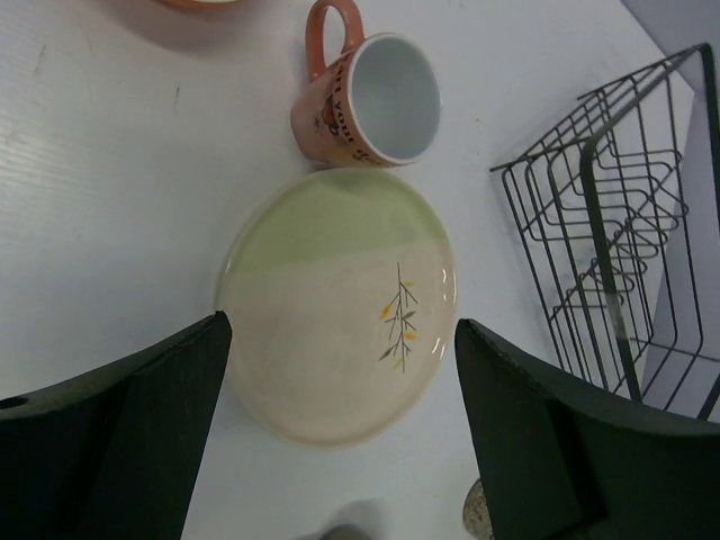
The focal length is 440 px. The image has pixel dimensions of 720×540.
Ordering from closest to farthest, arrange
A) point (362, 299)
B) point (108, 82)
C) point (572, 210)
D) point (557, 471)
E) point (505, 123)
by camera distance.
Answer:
point (557, 471)
point (108, 82)
point (362, 299)
point (505, 123)
point (572, 210)

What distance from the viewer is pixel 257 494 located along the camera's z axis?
30.9 cm

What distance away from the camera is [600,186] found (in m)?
0.538

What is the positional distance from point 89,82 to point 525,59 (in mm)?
386

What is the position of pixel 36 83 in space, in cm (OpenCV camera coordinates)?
(-15.9, -9.4, 21.6)

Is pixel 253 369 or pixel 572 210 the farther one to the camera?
pixel 572 210

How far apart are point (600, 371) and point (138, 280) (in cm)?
53.1

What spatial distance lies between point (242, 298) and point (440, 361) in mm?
197

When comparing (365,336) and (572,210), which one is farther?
(572,210)

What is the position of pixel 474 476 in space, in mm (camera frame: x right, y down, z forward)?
(120, 210, 452)

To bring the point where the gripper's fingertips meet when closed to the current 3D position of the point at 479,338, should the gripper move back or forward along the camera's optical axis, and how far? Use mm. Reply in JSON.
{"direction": "back", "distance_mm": 27}

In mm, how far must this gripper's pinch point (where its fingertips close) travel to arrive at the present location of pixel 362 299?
189

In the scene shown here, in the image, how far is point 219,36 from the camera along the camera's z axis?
0.263 meters

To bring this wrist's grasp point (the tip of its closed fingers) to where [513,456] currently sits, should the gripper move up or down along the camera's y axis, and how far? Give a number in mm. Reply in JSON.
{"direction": "down", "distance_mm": 22}

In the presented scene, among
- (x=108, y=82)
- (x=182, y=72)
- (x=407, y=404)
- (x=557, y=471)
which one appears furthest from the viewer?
(x=407, y=404)

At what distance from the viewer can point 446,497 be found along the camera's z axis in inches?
16.89

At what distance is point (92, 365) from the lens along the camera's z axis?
242mm

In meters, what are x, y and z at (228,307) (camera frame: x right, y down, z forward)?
(-0.082, 0.022, 0.278)

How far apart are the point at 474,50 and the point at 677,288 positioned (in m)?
0.562

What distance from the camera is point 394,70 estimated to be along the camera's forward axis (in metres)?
0.254

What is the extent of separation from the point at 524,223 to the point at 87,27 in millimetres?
398

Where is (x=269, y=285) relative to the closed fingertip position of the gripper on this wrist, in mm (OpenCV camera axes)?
(-53, -10, 144)

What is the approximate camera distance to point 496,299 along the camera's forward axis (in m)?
0.443

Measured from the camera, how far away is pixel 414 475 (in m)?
0.400

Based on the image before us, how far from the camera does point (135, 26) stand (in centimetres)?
23.8

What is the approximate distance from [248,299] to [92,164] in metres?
0.116

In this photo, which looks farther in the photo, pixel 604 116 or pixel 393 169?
pixel 604 116
